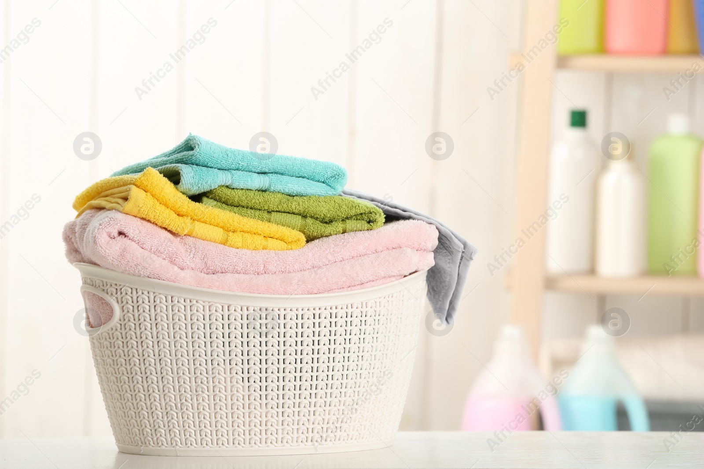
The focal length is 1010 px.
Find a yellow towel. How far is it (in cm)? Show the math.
Location: (183, 212)
Edges: (86, 189), (301, 246)
Size in the image = sqrt((301 - 86)^2 + (246 - 189)^2) = 222 px
Real size ≈ 23.3 cm
Depth = focal length * real size / size in the image = 1010 * 23.3 / 222 = 106.0 cm
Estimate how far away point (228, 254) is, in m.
1.041
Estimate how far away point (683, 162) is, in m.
1.857
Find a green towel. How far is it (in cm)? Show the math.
Location: (298, 211)
Edges: (201, 198), (383, 222)
Size in the image = sqrt((383 - 201)^2 + (222 - 198)^2) = 184 px
Real size ≈ 20.0 cm
Depth = focal length * real size / size in the image = 1010 * 20.0 / 184 = 109.8 cm
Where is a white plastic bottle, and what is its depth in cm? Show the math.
Location: (578, 198)
Edges: (568, 273), (578, 111)
Size in the image = sqrt((578 - 568)^2 + (273 - 111)^2) = 162 px
Real size ≈ 30.1 cm
Depth = focal length * real size / size in the image = 1010 * 30.1 / 162 = 187.7 cm
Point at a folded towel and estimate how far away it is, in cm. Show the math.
Location: (249, 266)
Edges: (66, 249), (432, 263)
Size in the image = sqrt((432 - 66)^2 + (263 - 249)^2) = 366 px
Real size ≈ 37.8 cm
Depth = focal length * real size / size in the image = 1010 * 37.8 / 366 = 104.3 cm
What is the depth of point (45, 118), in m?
1.928
